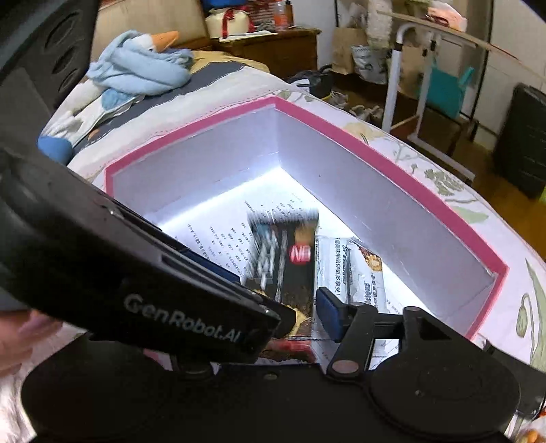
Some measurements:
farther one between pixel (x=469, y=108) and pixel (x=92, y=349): Pixel (x=469, y=108)
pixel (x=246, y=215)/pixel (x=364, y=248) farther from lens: Pixel (x=246, y=215)
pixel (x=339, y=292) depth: 19.7 centimetres
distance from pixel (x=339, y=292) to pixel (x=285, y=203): 13.8 centimetres
